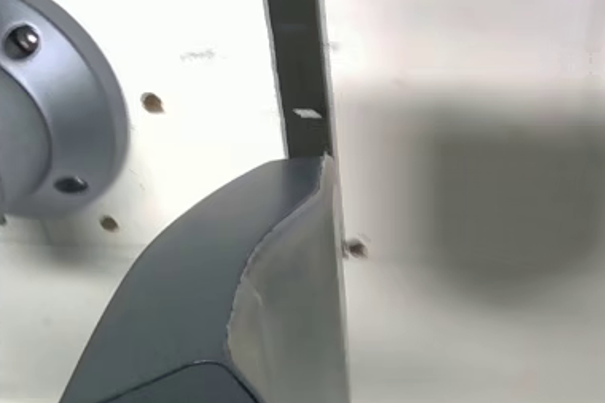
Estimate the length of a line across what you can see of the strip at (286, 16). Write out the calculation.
Actual span ≈ 2.0 cm
Endpoints: (267, 19), (322, 12)
Span in the image = sqrt((322 - 267)^2 + (19 - 12)^2) = 55 px
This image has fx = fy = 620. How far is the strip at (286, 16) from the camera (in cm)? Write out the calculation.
Depth = focal length * actual span / span in the image = 620 * 2.0 / 55 = 22.5 cm
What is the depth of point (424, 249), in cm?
26.5
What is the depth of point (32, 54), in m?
0.23
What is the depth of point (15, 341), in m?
0.35
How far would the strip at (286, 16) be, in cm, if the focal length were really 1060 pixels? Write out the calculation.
Depth = focal length * actual span / span in the image = 1060 * 2.0 / 55 = 38.5 cm
